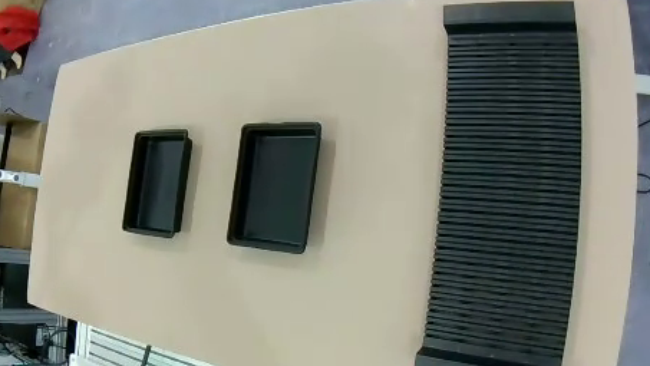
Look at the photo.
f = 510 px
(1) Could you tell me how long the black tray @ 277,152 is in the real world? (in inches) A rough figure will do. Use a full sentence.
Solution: The physical length of the black tray @ 277,152 comes to roughly 7 in.
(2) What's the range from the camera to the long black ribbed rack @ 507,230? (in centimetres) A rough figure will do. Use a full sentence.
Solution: The long black ribbed rack @ 507,230 lies at roughly 57 cm from the camera.
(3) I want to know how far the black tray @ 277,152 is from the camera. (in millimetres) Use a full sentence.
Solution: The range from the camera to the black tray @ 277,152 is 787 mm.
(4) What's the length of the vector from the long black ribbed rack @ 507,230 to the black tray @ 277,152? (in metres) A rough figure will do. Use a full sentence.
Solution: The long black ribbed rack @ 507,230 and the black tray @ 277,152 sit about 0.37 m from each other.
